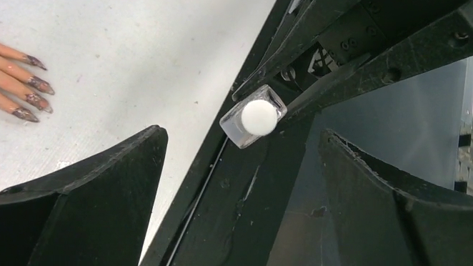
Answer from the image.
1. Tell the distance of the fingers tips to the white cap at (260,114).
24 millimetres
